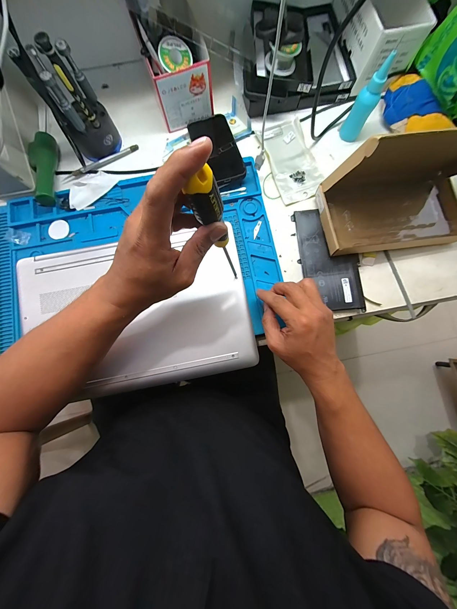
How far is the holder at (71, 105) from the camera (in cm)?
36.1
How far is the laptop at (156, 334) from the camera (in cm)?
36.2
